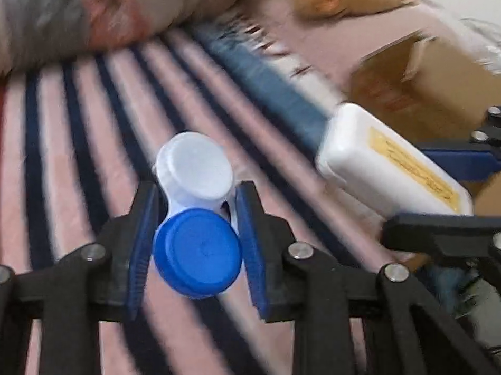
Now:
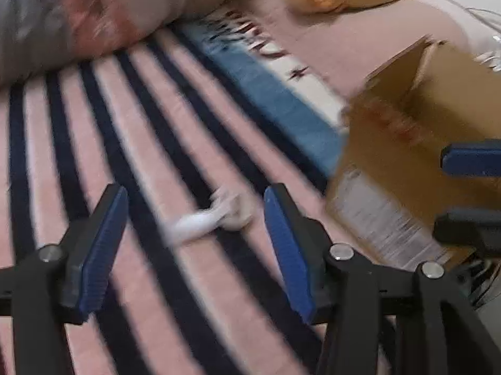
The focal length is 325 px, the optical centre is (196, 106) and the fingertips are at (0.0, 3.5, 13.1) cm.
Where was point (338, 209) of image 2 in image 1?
[337, 187]
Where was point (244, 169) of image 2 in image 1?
[250, 151]
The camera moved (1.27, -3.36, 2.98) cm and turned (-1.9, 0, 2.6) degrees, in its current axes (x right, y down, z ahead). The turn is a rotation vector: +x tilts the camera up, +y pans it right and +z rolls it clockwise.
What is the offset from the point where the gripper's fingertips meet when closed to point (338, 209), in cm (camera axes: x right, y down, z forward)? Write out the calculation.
Match in image 1: (337, 187)
Lens distortion: too large to triangulate
Estimated depth ≈ 29.5 cm
Right of the camera ≈ 14.4 cm
Down from the camera ≈ 10.4 cm
From the fingertips = (right, down, depth) − fingertips = (14.4, 10.4, 29.5) − (0.0, 3.5, 13.1) = (14.4, 6.9, 16.4) cm
Would closing now pinch that exact spot? no
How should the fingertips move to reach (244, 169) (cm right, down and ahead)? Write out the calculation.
Match in image 1: (250, 151)
Lens distortion: small
Corrected for the turn = (250, 151) rotated by (1.9, 0, -2.6) degrees = (252, 138)
Parallax in y = 138 − 169 = -31 px
Pixels from centre = 138 − 106 = 32 px
Depth = (focal length × move down − pixels from centre × move ahead) / parallax = (325 × (-3.36) − 32 × 2.98) / (-31) = (-1092 − 95.36) / (-31) = -1187.36 / (-31) = 38.3 cm
Right of the camera ≈ 5.8 cm
Down from the camera ≈ 7.6 cm
From the fingertips = (right, down, depth) − fingertips = (5.8, 7.6, 38.3) − (0.0, 3.5, 13.1) = (5.8, 4.1, 25.2) cm
Would closing now pinch that exact spot? no
